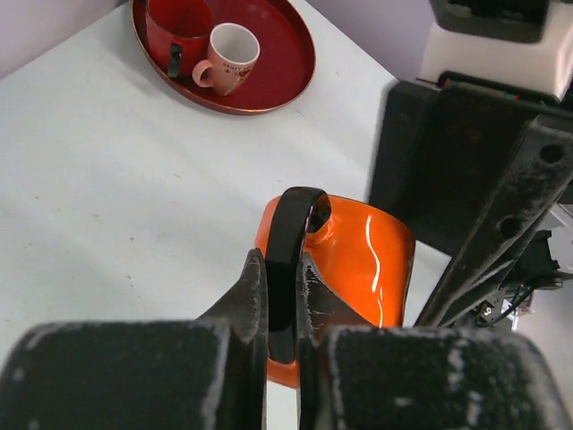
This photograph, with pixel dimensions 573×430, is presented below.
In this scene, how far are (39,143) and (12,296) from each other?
0.182 meters

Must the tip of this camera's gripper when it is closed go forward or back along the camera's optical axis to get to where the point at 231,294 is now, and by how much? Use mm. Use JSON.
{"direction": "back", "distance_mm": 54}

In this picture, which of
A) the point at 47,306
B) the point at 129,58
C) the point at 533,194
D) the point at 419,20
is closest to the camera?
the point at 533,194

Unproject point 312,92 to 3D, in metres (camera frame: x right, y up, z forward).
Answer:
(0.042, 0.223, 0.623)

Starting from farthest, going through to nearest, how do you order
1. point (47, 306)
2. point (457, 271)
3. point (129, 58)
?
1. point (129, 58)
2. point (47, 306)
3. point (457, 271)

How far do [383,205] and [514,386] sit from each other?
156 mm

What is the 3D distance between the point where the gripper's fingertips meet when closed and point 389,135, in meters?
0.081

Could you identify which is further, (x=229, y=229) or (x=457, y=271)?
(x=229, y=229)

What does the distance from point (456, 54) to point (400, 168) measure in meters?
0.056

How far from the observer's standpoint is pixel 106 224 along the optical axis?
16.64 inches

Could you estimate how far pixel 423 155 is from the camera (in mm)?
171

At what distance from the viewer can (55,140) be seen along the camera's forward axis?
0.430 metres

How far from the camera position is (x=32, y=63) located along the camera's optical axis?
0.448 m

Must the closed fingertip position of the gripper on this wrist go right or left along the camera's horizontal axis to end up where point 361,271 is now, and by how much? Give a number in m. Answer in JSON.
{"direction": "right", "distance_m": 0.033}

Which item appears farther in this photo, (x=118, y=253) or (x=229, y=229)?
(x=229, y=229)

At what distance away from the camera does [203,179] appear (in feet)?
1.607

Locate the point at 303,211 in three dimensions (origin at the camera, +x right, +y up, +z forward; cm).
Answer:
(0.5, 0.2, 13.5)

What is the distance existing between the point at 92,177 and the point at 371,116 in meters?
0.482

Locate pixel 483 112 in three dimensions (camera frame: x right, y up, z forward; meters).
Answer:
(0.084, 0.046, 0.151)

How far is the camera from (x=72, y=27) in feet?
1.572

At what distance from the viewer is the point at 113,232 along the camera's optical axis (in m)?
0.423

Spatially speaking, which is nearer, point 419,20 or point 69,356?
point 69,356

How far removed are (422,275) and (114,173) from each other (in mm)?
497

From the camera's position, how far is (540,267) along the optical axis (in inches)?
21.39

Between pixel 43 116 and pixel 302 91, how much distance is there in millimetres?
370

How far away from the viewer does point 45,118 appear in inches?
17.05

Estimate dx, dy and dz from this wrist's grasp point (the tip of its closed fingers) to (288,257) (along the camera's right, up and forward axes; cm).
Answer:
(0.2, 0.4, -2.4)
